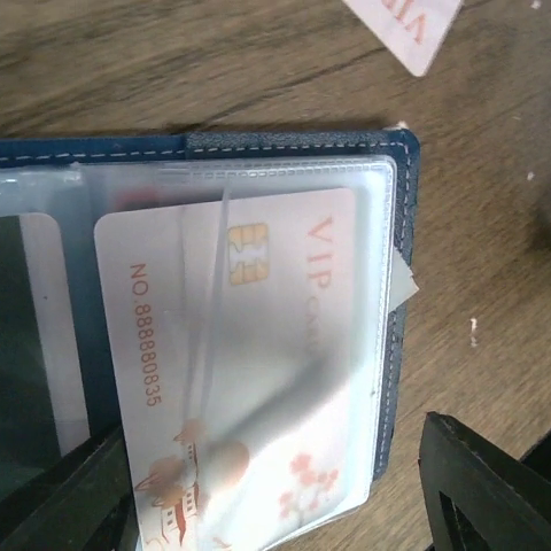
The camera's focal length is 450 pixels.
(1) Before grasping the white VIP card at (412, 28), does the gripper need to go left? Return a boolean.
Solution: False
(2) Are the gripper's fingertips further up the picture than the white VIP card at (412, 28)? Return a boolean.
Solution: False.
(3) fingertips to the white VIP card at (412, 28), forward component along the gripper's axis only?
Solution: Close to 0.053 m.
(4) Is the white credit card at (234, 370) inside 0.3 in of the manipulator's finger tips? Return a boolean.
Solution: False
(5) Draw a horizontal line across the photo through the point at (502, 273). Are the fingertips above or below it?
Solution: In the photo, the fingertips are below the point at (502, 273).
